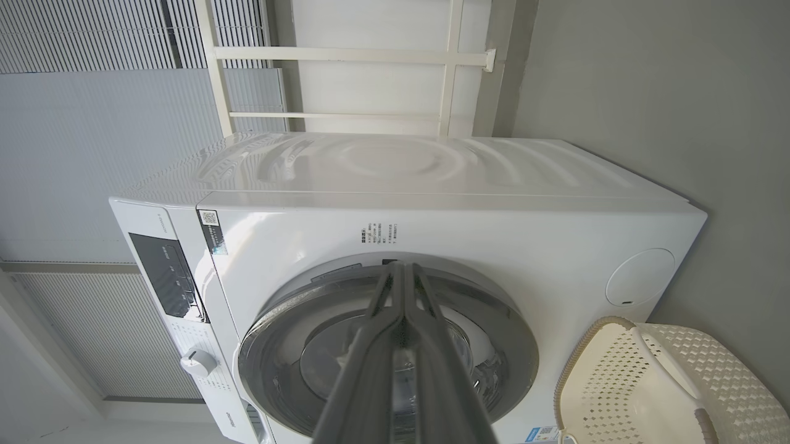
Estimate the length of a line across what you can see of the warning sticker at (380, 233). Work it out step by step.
Real size: about 4.6 cm
Edge pixels: (361, 233), (397, 233)
Size in pixels = 397 - 361 = 36 px
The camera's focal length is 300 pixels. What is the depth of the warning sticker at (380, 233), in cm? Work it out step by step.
Depth = focal length * real size / size in pixels = 300 * 4.6 / 36 = 38.3 cm
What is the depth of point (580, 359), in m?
0.494
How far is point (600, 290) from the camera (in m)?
0.441
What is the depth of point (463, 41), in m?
1.034
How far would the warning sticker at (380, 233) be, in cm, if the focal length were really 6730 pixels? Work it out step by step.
Depth = focal length * real size / size in pixels = 6730 * 4.6 / 36 = 859.9 cm
